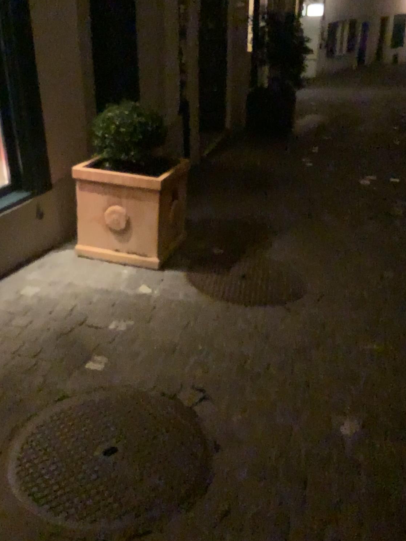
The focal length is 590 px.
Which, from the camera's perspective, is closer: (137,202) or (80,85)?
(137,202)

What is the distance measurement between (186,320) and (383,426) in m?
1.09

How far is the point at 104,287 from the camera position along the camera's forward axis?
10.5 ft

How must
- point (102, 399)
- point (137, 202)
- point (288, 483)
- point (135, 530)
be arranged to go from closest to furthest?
point (135, 530) < point (288, 483) < point (102, 399) < point (137, 202)

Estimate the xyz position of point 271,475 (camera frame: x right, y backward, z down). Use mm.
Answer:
(226, -1959, 677)

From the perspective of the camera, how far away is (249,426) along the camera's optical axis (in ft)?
7.20

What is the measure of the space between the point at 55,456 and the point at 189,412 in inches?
20.5

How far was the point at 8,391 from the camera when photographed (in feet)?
7.65

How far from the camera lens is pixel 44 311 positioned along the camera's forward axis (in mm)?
2929

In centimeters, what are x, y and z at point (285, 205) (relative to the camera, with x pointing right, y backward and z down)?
(67, -481, -54)

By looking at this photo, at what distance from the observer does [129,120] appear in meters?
3.35

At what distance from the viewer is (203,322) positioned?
2.91 metres

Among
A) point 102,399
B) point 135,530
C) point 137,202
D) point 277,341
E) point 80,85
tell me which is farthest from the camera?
point 80,85

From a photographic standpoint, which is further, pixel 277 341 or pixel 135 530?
pixel 277 341

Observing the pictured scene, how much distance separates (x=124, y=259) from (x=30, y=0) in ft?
5.11

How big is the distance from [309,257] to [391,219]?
1.17 metres

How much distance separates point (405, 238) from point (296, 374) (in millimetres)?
2093

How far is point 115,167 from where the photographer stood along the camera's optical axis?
3.36m

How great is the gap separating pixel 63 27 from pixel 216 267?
5.86 feet

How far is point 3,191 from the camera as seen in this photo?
11.3ft

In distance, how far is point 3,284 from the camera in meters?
3.20

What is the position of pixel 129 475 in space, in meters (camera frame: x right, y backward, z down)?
(-0.24, -1.95, 0.67)
